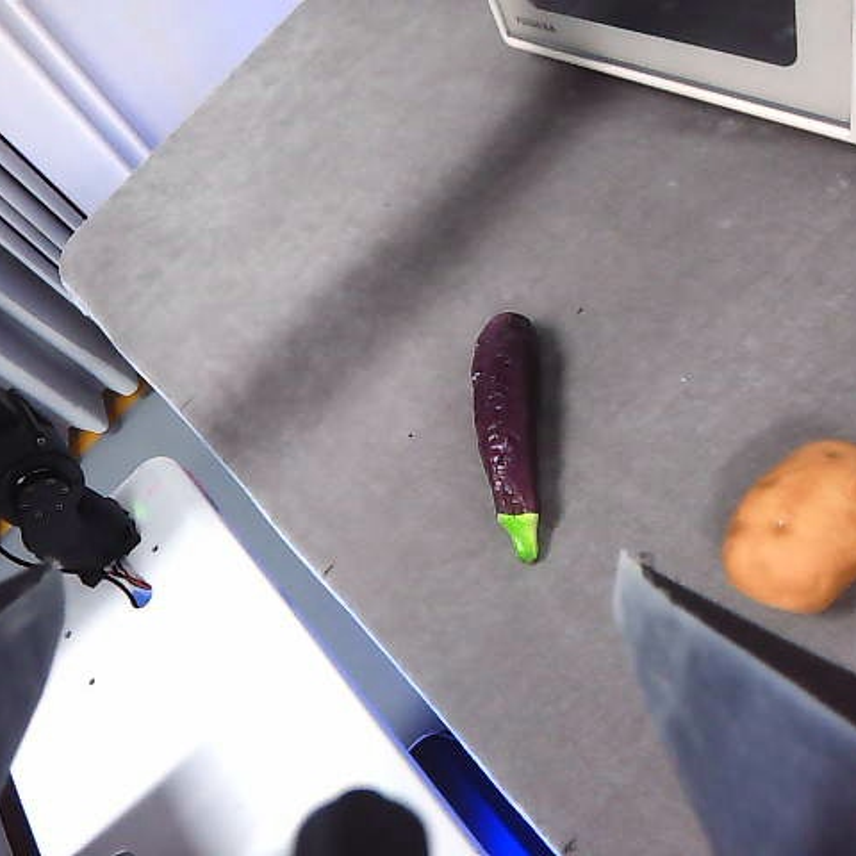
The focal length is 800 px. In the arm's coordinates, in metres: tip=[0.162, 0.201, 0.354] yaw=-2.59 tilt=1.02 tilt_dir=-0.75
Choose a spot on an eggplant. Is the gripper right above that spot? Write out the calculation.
Eggplant: at (507, 419)
Going straight down, the gripper lands at: (619, 844)
Gap right in the picture ≈ -0.021 m
Gap up in the picture ≈ 0.228 m
Picture right, in the arm's axes = (cos(yaw), sin(yaw)) = (cos(-2.59), sin(-2.59)) = (-0.852, -0.524)
Picture up, in the arm's axes = (-sin(yaw), cos(yaw)) = (0.524, -0.852)
Move = gap right × picture right + gap up × picture up = -0.021 × (-0.852, -0.524) + 0.228 × (0.524, -0.852) = (0.137, -0.183) m
Target = tip + move = (0.162, 0.201) + (0.137, -0.183) = (0.299, 0.018) m
Length of the move = √(0.137² + (-0.183)²) = 0.229 m
Lined up (within 0.02 m)? 0.229 ≥ 0.02, so no
